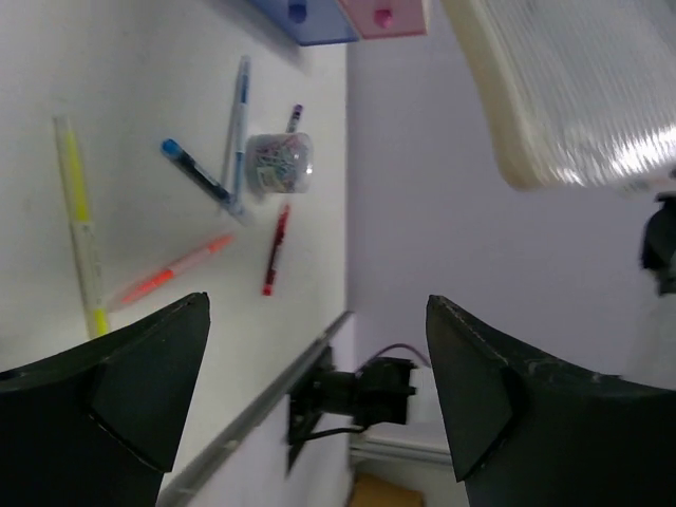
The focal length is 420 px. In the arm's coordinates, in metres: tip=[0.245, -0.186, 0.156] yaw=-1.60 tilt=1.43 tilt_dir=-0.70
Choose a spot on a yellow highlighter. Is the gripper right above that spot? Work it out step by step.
Yellow highlighter: pixel (74, 182)
Where the gripper would land: (3, 295)
Error right in the picture ≈ 0.032 m
Error up in the picture ≈ 0.056 m
Picture right, in the arm's axes = (cos(yaw), sin(yaw)) = (cos(-1.60), sin(-1.60)) = (-0.029, -1.000)
Picture up, in the arm's axes = (-sin(yaw), cos(yaw)) = (1.000, -0.029)
Move = error right × picture right + error up × picture up = 0.032 × (-0.029, -1.000) + 0.056 × (1.000, -0.029) = (0.055, -0.034) m
New position = tip + move = (0.245, -0.186) + (0.055, -0.034) = (0.300, -0.220) m
Distance to move = √(0.055² + (-0.034)²) = 0.065 m
Lined up (within 0.02 m)? 0.065 ≥ 0.02, so no
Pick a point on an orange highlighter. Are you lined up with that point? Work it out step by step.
Orange highlighter: pixel (217, 245)
Where the gripper would land: (3, 295)
Error right in the picture ≈ 0.177 m
Error up in the picture ≈ 0.028 m
Picture right, in the arm's axes = (cos(yaw), sin(yaw)) = (cos(-1.60), sin(-1.60)) = (-0.029, -1.000)
Picture up, in the arm's axes = (-sin(yaw), cos(yaw)) = (1.000, -0.029)
Move = error right × picture right + error up × picture up = 0.177 × (-0.029, -1.000) + 0.028 × (1.000, -0.029) = (0.023, -0.178) m
New position = tip + move = (0.245, -0.186) + (0.023, -0.178) = (0.268, -0.364) m
Distance to move = √(0.023² + (-0.178)²) = 0.179 m
Lined up (within 0.02 m)? 0.179 ≥ 0.02, so no
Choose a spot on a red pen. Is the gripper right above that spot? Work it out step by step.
Red pen: pixel (280, 231)
Where the gripper would land: (3, 295)
Error right in the picture ≈ 0.312 m
Error up in the picture ≈ 0.048 m
Picture right, in the arm's axes = (cos(yaw), sin(yaw)) = (cos(-1.60), sin(-1.60)) = (-0.029, -1.000)
Picture up, in the arm's axes = (-sin(yaw), cos(yaw)) = (1.000, -0.029)
Move = error right × picture right + error up × picture up = 0.312 × (-0.029, -1.000) + 0.048 × (1.000, -0.029) = (0.039, -0.313) m
New position = tip + move = (0.245, -0.186) + (0.039, -0.313) = (0.284, -0.499) m
Distance to move = √(0.039² + (-0.313)²) = 0.315 m
Lined up (within 0.02 m)? 0.315 ≥ 0.02, so no
